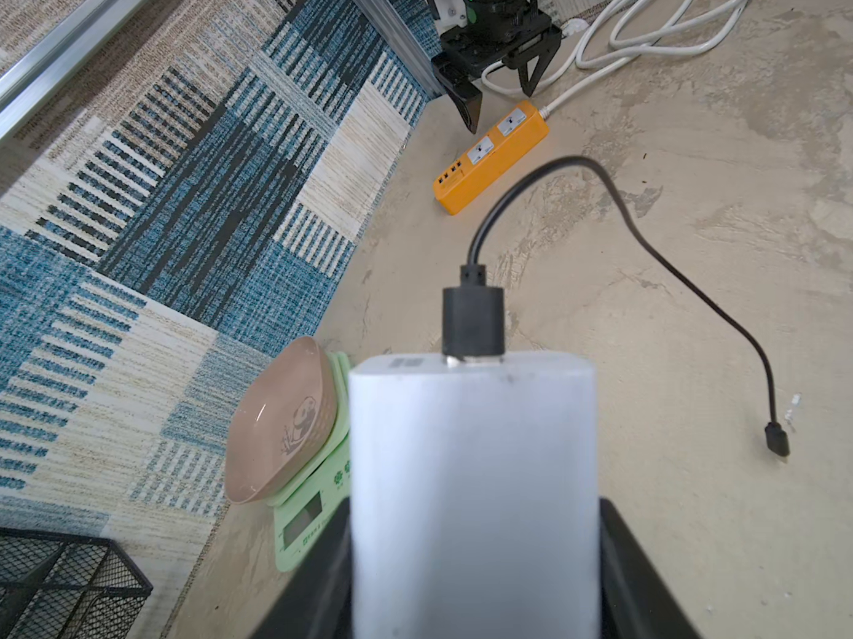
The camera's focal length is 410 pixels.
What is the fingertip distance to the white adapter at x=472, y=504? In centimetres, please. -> 2.5 cm.
